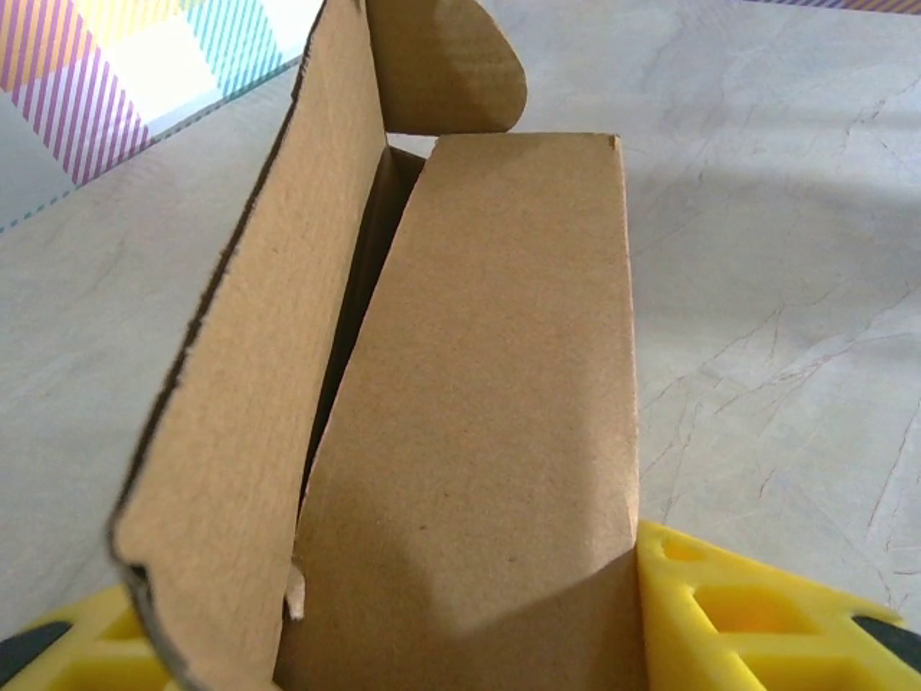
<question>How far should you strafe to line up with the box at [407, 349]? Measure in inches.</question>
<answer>0.3 in to the left.</answer>
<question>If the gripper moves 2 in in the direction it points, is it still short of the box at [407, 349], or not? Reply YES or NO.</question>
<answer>NO.</answer>
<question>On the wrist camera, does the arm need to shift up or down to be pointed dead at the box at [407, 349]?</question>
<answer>Up.</answer>
